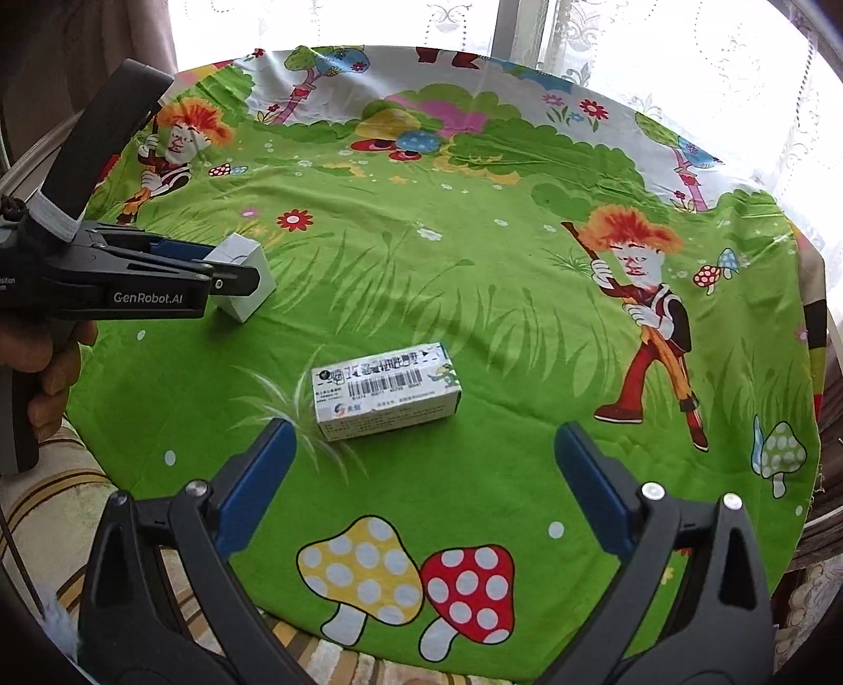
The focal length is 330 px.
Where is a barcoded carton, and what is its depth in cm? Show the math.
Position in the image: (411, 386)
Edges: (315, 406), (456, 376)
Span in pixels = √((456 - 315)² + (406 - 376)²) = 144 px
Physical span ≈ 7.2 cm
Depth = focal length × physical span / span in pixels = 330 × 7.2 / 144 = 16.5 cm
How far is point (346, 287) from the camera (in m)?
0.227
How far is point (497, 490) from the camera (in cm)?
15.3
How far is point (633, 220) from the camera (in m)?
0.298
